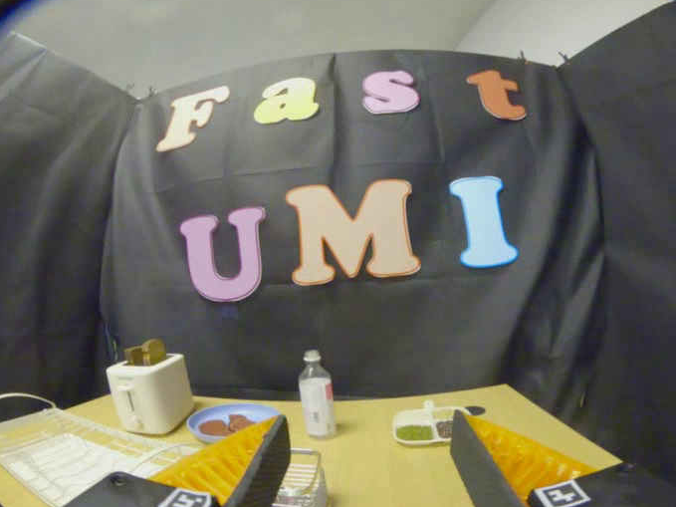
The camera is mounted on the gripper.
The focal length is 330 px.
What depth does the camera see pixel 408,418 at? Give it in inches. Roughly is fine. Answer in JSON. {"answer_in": 21}
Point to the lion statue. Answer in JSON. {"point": null}
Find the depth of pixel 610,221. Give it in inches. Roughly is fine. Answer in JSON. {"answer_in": 29}
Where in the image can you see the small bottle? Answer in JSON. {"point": [317, 395]}
